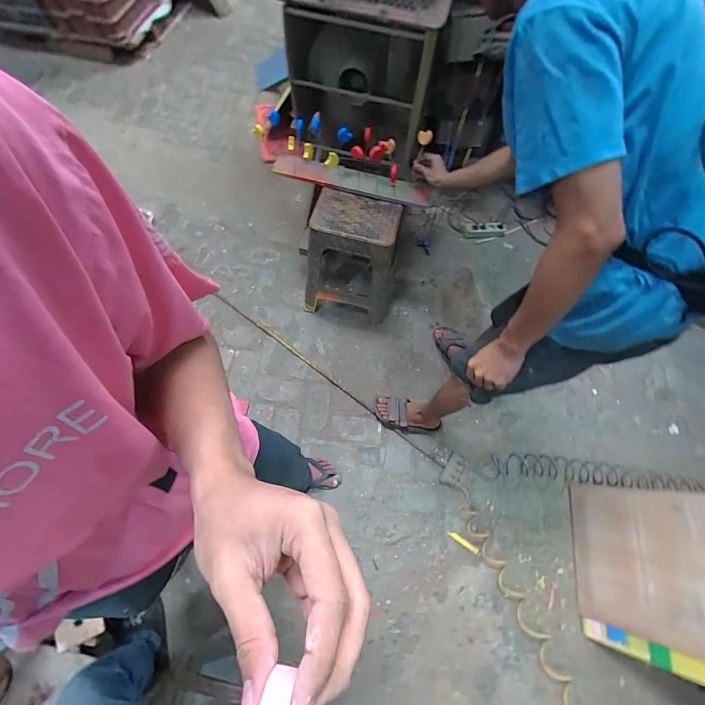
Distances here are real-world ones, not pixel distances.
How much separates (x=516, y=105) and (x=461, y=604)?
138.0cm

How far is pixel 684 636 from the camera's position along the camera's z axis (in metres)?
0.943

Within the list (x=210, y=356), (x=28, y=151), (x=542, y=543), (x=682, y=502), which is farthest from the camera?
(x=542, y=543)

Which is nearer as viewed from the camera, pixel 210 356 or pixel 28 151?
pixel 28 151

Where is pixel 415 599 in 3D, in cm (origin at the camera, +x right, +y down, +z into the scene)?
(21.5, 83.7, 116.7)

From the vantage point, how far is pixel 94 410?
0.729ft

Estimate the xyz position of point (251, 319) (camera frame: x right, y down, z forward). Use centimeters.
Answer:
(-44.9, -14.5, 152.9)

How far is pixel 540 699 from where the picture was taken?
42.38 inches

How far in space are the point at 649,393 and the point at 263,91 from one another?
265.4 cm

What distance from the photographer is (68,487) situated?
0.796 feet

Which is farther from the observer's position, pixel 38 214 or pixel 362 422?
pixel 362 422

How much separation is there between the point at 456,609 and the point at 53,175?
145.9 cm

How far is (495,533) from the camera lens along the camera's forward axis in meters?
1.237

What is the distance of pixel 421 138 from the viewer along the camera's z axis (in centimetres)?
107.3

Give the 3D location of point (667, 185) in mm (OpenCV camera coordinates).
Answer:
(414, -219, 452)

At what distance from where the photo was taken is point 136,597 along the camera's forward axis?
61.8 cm

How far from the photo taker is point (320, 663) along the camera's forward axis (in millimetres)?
149

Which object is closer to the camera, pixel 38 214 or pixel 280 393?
pixel 38 214

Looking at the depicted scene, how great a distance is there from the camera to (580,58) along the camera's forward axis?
406mm

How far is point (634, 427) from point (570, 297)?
1.305m

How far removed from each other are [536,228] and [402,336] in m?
0.984

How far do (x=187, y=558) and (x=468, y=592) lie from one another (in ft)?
3.115

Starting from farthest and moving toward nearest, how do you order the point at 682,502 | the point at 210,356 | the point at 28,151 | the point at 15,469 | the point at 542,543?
the point at 542,543
the point at 682,502
the point at 210,356
the point at 15,469
the point at 28,151
